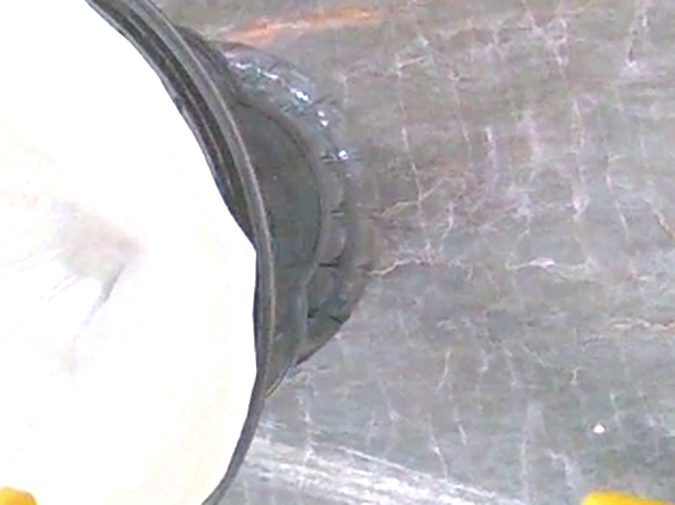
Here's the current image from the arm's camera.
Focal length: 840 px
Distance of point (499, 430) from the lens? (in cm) It's roughly 28.1 centimeters from the lens.
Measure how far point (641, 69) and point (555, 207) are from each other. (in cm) approx 5.0 centimeters
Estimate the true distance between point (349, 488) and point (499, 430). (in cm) Straight line: 5.5 centimeters.
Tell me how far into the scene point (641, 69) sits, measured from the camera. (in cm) About 26.3 centimeters.
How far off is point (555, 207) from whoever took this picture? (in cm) It's about 27.1 centimeters away.
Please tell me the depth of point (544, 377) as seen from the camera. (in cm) Maybe 27.7 centimeters.
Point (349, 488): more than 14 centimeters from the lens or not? yes
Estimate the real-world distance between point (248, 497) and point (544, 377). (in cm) Close to 10.9 centimeters.
